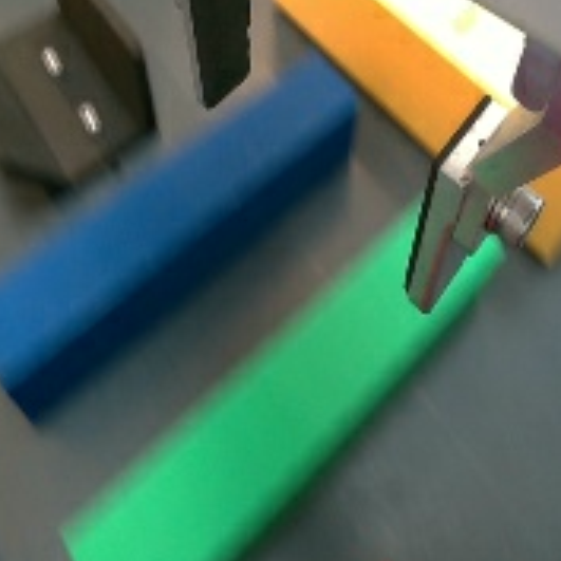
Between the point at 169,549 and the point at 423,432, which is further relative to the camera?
the point at 423,432

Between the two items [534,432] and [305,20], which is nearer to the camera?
[534,432]

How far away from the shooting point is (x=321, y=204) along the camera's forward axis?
0.917 ft

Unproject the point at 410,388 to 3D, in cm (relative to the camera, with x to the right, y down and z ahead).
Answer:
(6.2, 3.8, 23.3)

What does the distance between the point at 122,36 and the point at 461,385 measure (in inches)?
8.66

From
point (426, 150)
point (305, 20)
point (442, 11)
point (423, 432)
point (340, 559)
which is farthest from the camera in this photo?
point (305, 20)

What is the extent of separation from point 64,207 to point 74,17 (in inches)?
4.12

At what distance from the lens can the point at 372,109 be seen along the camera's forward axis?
0.312m

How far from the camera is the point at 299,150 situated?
0.823 ft

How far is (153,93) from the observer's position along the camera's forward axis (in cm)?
31.7

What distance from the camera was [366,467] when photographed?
8.57 inches

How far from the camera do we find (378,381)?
0.641 ft

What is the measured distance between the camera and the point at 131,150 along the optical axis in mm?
295

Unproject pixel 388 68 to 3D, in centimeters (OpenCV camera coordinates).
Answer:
(6.4, -9.5, 29.2)

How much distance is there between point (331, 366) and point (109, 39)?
0.193 meters

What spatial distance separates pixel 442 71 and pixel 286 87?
8.3 cm

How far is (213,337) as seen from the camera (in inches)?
9.59

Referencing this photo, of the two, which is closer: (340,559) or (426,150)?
(340,559)

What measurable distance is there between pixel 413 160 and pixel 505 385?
0.371 ft

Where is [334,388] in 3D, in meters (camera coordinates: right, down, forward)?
(0.021, 0.032, 0.194)

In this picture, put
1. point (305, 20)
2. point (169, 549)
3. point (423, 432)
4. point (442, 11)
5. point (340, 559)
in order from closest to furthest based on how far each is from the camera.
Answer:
point (169, 549) < point (340, 559) < point (423, 432) < point (442, 11) < point (305, 20)

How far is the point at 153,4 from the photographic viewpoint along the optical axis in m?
0.356

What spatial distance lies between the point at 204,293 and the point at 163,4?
0.627ft
